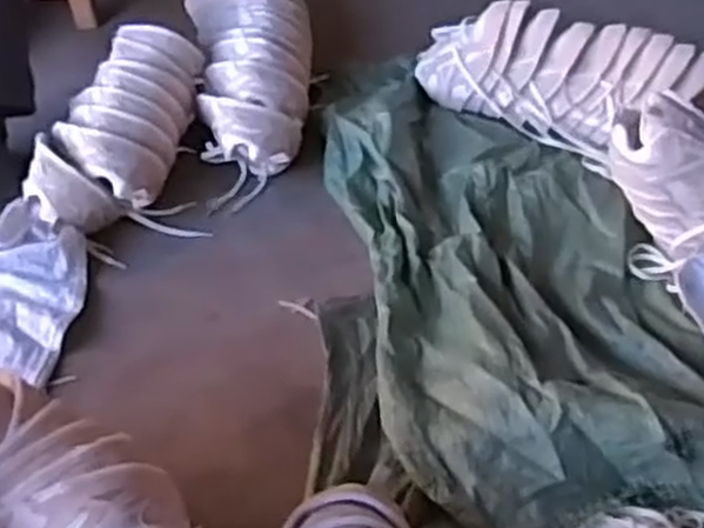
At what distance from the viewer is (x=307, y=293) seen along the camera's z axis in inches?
49.95

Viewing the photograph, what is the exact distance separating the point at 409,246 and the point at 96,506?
0.67m

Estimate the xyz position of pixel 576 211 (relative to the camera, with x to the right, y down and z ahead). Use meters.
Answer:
(0.340, -0.080, 1.373)

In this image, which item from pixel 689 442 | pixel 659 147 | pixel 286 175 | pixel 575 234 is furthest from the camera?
pixel 286 175

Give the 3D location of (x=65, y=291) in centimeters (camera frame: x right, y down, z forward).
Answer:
(-40.5, 3.9, 129.9)

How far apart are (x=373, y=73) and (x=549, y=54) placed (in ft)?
1.18

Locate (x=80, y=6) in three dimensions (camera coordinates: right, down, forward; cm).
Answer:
(-54.5, -51.7, 186.2)

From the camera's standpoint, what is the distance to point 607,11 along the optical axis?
2.10 metres

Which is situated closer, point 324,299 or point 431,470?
point 431,470

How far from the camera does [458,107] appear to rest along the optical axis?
1581 mm

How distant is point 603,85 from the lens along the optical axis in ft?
4.77

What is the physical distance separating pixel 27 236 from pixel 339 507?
712mm

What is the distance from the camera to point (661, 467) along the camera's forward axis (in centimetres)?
101.0

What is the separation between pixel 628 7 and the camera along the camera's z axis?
2.11m

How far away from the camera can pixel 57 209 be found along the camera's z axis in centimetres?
134.5

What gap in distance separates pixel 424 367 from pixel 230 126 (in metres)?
0.54

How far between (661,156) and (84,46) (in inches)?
49.17

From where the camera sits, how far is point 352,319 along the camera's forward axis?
1245 millimetres

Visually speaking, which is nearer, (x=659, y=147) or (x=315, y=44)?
(x=659, y=147)

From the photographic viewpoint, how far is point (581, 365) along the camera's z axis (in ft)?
3.61

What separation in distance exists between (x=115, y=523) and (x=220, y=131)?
0.84 metres

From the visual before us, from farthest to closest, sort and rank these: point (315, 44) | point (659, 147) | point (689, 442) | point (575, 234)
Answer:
point (315, 44) > point (575, 234) > point (659, 147) > point (689, 442)

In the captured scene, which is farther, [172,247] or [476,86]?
[476,86]
